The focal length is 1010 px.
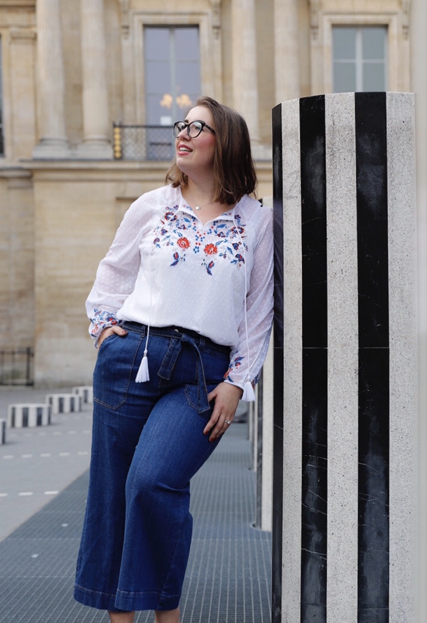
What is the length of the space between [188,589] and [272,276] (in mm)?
1623

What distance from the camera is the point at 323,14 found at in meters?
24.5

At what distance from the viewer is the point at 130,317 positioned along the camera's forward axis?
9.72 feet

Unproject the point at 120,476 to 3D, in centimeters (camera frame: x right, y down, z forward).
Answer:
(-28, 49, 302)

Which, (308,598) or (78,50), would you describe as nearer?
(308,598)

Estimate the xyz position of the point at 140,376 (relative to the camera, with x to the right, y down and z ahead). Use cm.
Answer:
(-21, 18, 286)

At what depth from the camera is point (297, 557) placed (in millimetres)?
2665

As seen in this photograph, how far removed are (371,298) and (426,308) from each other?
2.01 m

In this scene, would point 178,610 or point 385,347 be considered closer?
point 385,347

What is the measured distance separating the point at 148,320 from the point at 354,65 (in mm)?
22979

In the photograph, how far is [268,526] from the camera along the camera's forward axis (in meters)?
5.19

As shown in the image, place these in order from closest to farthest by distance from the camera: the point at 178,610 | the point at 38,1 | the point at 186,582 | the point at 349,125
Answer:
the point at 349,125, the point at 178,610, the point at 186,582, the point at 38,1

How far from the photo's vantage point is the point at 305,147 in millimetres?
2643

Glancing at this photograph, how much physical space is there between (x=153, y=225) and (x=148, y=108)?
21824 millimetres

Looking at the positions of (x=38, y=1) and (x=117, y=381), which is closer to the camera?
(x=117, y=381)

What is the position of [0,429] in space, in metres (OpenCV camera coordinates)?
(-2.17, 1.20, 10.33)

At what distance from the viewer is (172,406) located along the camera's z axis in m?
2.89

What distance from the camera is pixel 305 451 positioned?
8.72 ft

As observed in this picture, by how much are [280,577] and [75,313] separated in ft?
68.6

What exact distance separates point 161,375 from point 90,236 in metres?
20.7

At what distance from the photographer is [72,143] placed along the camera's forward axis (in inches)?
933

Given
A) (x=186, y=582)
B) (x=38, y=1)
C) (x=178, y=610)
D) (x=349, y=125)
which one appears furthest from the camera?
(x=38, y=1)

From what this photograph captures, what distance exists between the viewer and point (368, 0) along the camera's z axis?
80.7 ft
